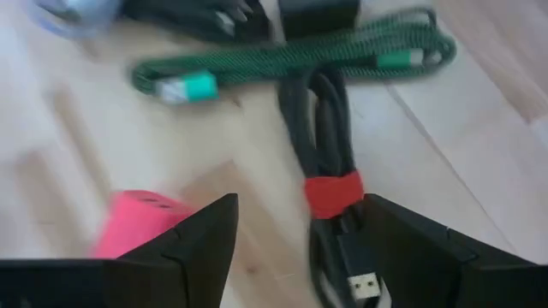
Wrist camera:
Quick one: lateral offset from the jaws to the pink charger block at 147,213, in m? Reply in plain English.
To be in line with the pink charger block at 147,213, the fingertips should slide 0.068 m to the left.
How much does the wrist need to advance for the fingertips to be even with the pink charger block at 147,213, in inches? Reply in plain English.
Along the tool axis, the pink charger block at 147,213 sits beyond the tool tip by 0.5 in.
